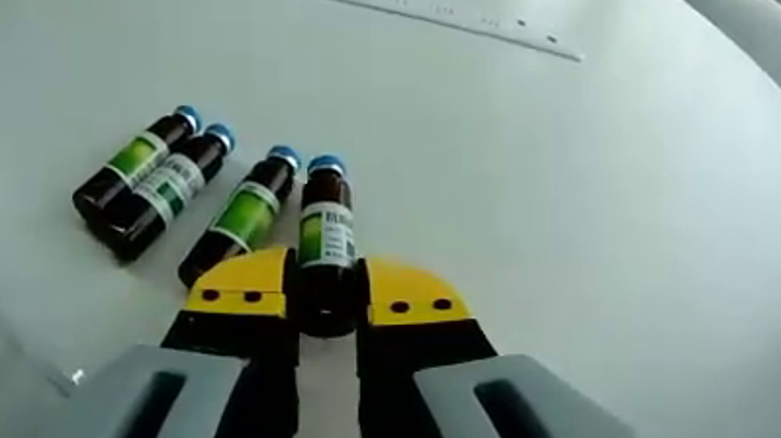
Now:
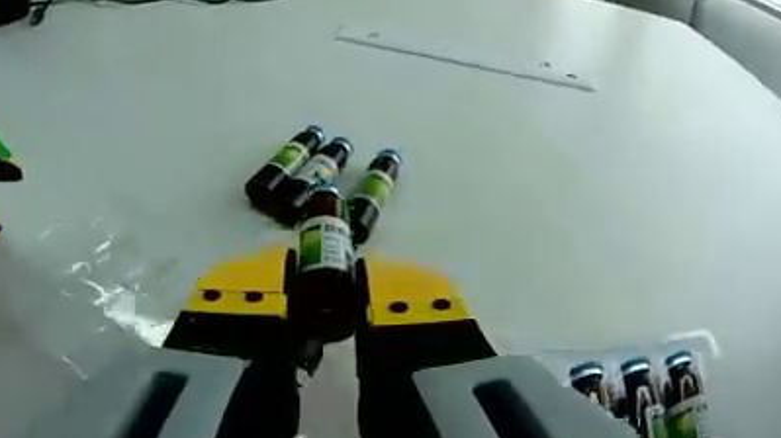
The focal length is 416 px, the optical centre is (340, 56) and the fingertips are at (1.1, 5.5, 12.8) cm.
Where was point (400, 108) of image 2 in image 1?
[343, 68]
